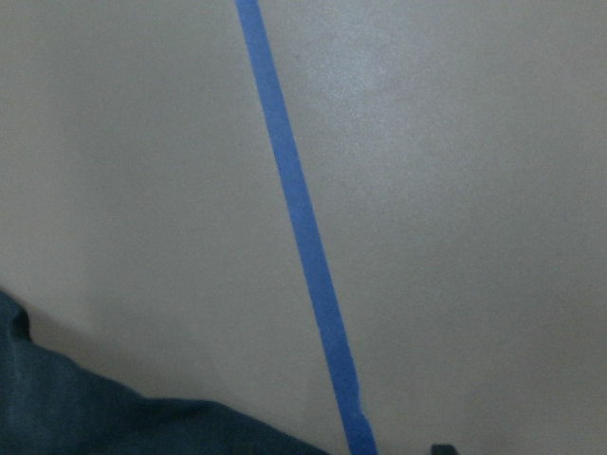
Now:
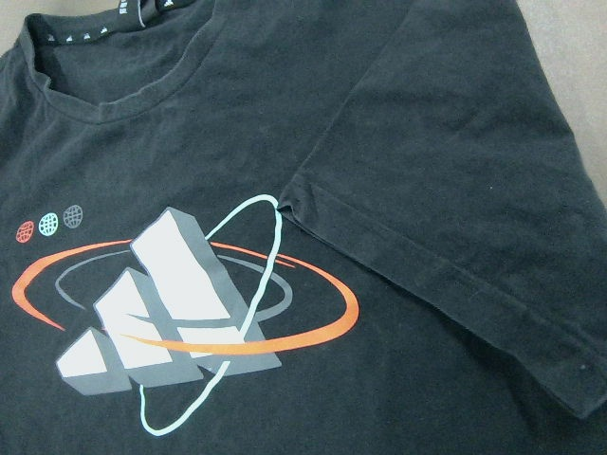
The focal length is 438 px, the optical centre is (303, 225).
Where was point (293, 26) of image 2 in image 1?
out of view
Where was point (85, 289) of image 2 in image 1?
out of view
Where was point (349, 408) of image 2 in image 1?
out of view
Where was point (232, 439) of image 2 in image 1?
out of view
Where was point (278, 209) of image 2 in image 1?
out of view
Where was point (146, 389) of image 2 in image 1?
out of view
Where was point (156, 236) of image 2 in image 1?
out of view
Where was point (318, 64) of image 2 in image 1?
out of view
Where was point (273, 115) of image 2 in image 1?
out of view
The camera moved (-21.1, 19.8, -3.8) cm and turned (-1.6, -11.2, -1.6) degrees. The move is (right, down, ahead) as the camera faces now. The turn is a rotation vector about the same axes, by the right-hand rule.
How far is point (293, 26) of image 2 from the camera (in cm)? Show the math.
Match in image 1: out of view, so can't triangulate
Estimated depth ≈ 28.6 cm
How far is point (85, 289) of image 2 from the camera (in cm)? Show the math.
Match in image 1: out of view, so can't triangulate
Estimated depth ≈ 30.9 cm
